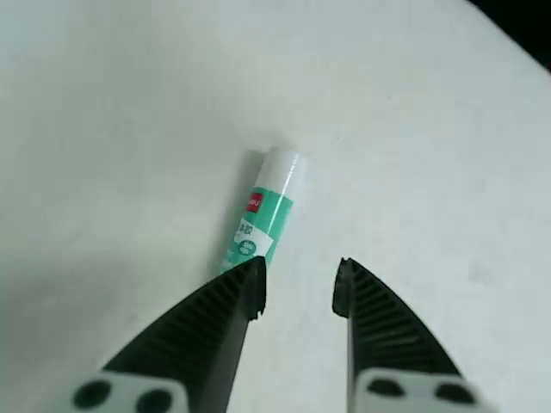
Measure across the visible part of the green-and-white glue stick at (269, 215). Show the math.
Actual span ≈ 2.0 cm
Endpoints: (246, 206), (284, 222)
Apparent span = sqrt((284 - 246)^2 + (222 - 206)^2) = 41 px
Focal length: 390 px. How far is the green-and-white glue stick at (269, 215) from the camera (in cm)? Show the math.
Distance = focal length * actual span / apparent span = 390 * 2.0 / 41 = 19.0 cm
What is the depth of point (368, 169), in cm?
22.4
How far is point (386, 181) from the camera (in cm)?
22.8
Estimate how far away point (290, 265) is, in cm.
20.5
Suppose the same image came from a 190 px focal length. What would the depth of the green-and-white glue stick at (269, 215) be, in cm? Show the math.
Distance = focal length * actual span / apparent span = 190 * 2.0 / 41 = 9.3 cm
